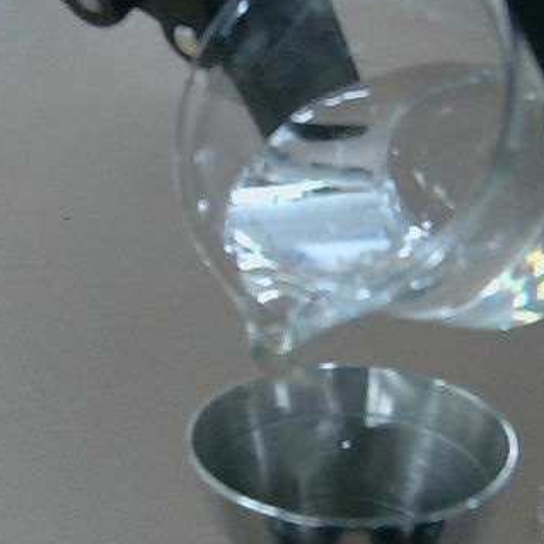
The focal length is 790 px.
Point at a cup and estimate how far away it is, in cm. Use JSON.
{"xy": [352, 478], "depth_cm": 12.9}
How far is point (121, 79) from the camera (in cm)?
58.8
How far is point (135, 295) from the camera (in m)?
0.406
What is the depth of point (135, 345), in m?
0.380
